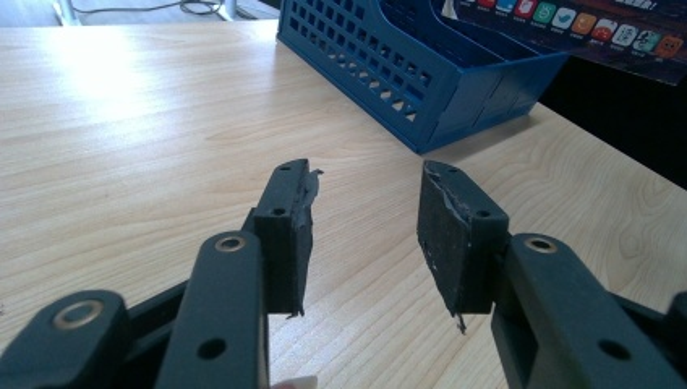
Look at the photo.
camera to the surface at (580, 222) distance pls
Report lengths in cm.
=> 33 centimeters
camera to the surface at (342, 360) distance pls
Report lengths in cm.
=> 18 centimeters
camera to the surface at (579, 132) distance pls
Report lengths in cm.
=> 49 centimeters
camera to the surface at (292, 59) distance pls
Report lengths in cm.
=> 42 centimeters
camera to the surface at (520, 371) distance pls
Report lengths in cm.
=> 6 centimeters
